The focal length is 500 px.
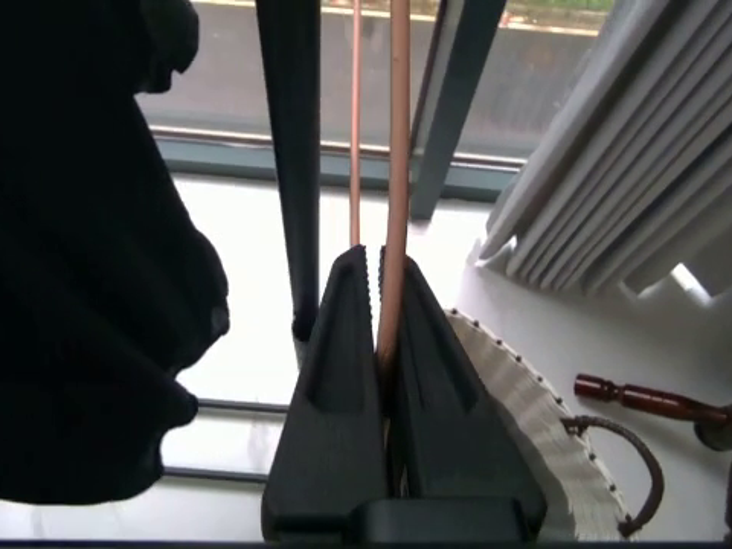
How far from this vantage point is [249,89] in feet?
4.057

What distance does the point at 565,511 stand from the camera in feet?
2.704

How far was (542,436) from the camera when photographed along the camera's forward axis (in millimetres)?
836

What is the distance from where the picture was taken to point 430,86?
45.36 inches

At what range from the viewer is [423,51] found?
3.728 feet

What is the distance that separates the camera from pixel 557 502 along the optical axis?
2.742ft
